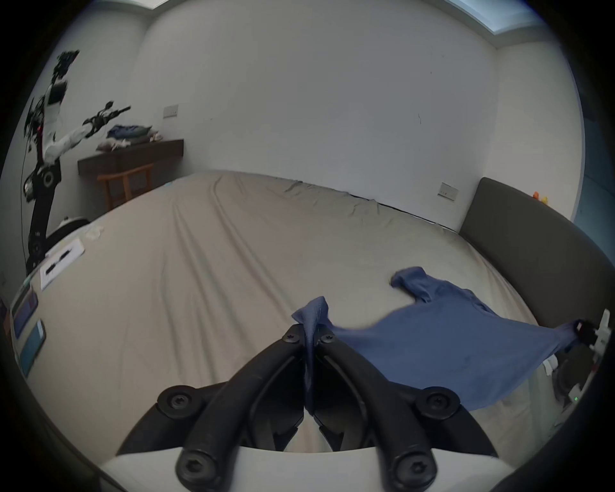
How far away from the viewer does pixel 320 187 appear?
1113 mm

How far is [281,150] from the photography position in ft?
3.447

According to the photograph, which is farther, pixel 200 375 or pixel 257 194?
pixel 257 194

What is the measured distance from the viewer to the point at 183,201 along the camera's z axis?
0.615 meters

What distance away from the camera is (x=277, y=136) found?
1008 mm

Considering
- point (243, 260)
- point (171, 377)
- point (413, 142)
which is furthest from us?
point (413, 142)

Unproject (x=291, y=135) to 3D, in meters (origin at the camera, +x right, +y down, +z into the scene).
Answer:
(-0.098, -0.695, 0.994)

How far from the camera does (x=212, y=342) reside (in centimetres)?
22.5

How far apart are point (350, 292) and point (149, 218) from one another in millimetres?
671

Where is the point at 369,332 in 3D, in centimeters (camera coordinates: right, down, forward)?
(11.3, 15.5, 29.6)

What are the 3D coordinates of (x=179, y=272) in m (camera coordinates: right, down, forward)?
(-0.272, 0.054, 0.324)

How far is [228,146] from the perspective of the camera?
41.57 inches

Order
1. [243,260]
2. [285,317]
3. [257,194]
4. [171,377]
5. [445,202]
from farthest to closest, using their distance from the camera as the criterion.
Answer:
[445,202], [257,194], [243,260], [285,317], [171,377]

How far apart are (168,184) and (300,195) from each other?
73.4 centimetres

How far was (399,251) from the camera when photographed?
60.2 cm

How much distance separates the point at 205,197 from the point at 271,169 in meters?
0.569

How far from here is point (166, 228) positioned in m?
0.438

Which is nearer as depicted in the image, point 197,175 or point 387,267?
point 387,267

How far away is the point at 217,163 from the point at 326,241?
42.37 inches

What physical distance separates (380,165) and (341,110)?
420mm

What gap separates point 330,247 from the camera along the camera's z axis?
1.726 ft

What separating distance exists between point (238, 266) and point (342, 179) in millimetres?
952
